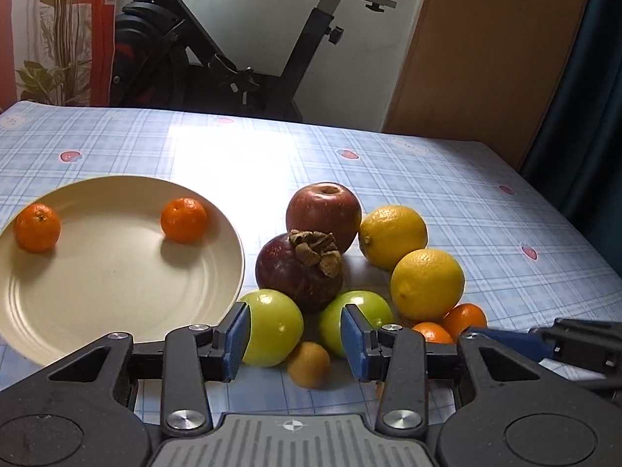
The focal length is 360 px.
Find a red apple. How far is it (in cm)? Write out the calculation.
Pixel: (326, 207)
Endpoints: (292, 198), (359, 226)
Apparent size = √((359 - 292)² + (226 - 198)²) = 73 px
True size ≈ 5.5 cm
Distance = focal length · true size / apparent size = 360 · 5.5 / 73 = 27.1 cm
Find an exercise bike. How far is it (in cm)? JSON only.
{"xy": [157, 27], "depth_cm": 94.1}
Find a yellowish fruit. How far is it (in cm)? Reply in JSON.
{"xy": [392, 231], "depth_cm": 27.2}
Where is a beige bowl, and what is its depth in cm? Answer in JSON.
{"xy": [111, 274], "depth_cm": 23.1}
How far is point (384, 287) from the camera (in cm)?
28.3
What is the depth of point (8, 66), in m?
0.582
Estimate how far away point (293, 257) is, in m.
0.221
